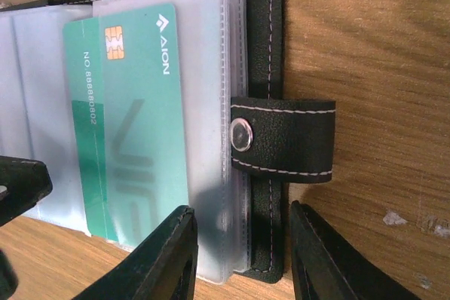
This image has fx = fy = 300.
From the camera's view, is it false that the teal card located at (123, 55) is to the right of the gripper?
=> yes
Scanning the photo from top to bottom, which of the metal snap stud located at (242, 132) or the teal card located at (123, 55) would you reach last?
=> the metal snap stud
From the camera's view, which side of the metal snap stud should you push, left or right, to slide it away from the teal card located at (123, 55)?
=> left
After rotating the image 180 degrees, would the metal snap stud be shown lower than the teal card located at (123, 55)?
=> no
